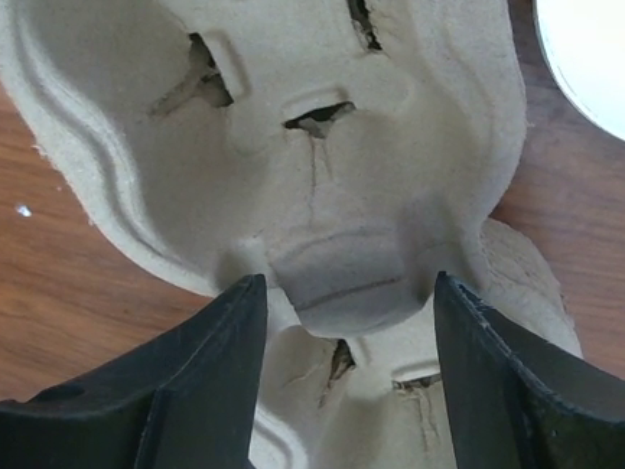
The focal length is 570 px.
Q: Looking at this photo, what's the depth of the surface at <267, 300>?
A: 14.8 centimetres
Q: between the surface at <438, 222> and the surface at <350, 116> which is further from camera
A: the surface at <350, 116>
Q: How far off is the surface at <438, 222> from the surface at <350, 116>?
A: 4.4 centimetres
